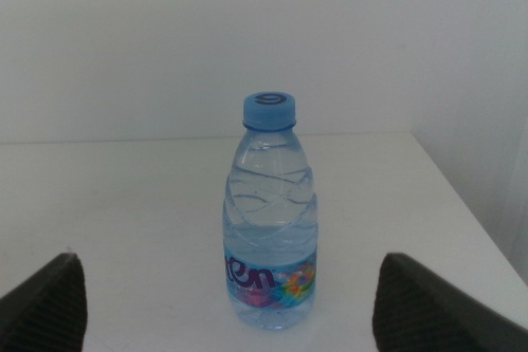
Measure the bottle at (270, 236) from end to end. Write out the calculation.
Physical size: about 16.2 cm
Opposite edges: (270, 92), (270, 328)
Apparent size = 328 - 92 = 236 px
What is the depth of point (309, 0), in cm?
55.2
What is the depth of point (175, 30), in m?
0.577
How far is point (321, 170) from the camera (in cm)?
54.4
